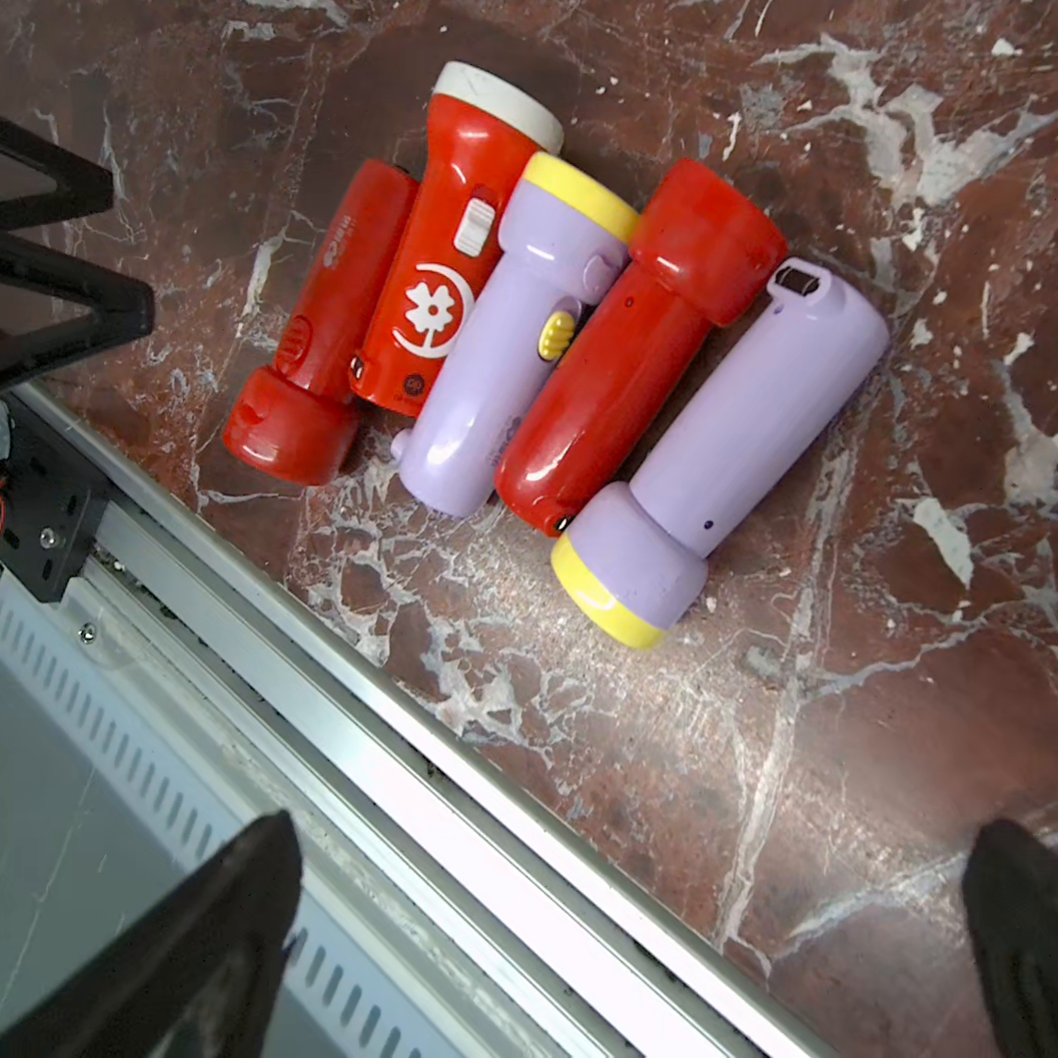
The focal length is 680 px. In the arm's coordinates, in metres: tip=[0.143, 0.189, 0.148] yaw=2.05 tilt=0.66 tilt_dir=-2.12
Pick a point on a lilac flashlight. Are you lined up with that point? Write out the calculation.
Lilac flashlight: pixel (749, 407)
Where the gripper would land if lowered vertically: (786, 662)
Error right in the picture ≈ -0.004 m
Error up in the picture ≈ 0.074 m
Picture right, in the arm's axes = (cos(yaw), sin(yaw)) = (cos(2.05), sin(2.05)) = (-0.461, 0.887)
Picture up, in the arm's axes = (-sin(yaw), cos(yaw)) = (-0.887, -0.461)
Move = error right × picture right + error up × picture up = -0.004 × (-0.461, 0.887) + 0.074 × (-0.887, -0.461) = (-0.064, -0.038) m
Target = tip + move = (0.143, 0.189) + (-0.064, -0.038) = (0.079, 0.151) m
Length of the move = √((-0.064)² + (-0.038)²) = 0.074 m
Lined up (within 0.02 m)? 0.074 ≥ 0.02, so no
